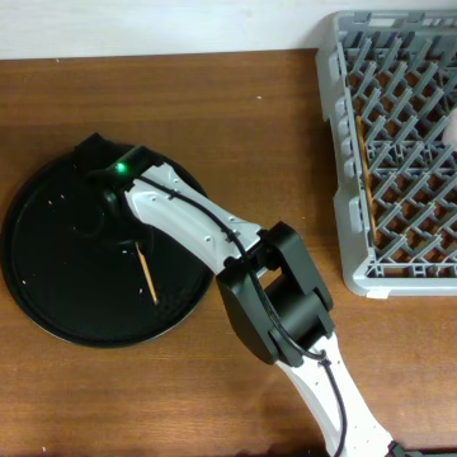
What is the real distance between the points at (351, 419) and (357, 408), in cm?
1.5
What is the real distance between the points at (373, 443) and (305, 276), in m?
0.240
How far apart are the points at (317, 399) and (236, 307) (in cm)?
15.3
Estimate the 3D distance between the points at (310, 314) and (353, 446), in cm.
18.4
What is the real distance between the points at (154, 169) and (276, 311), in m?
0.221
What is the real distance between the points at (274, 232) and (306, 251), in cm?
3.7
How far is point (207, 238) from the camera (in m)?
0.588
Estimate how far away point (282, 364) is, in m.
0.604
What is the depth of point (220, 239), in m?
0.580
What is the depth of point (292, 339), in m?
0.577
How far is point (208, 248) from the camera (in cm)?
58.4
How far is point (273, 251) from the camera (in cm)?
59.4
